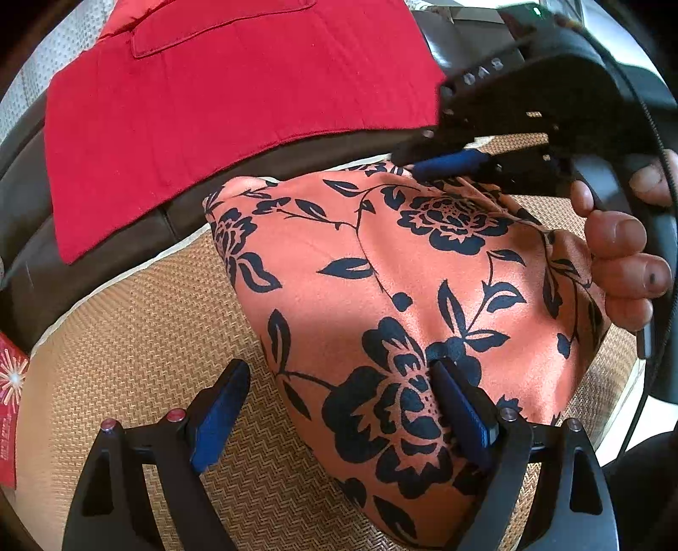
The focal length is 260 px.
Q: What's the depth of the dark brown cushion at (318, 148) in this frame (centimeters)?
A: about 37.2cm
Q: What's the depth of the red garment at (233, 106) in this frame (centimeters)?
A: about 29.9cm
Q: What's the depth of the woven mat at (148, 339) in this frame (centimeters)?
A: about 20.3cm
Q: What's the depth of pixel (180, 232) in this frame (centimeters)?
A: about 33.5cm
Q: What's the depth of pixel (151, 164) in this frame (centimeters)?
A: about 27.8cm
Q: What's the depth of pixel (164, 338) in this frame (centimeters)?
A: about 20.3cm
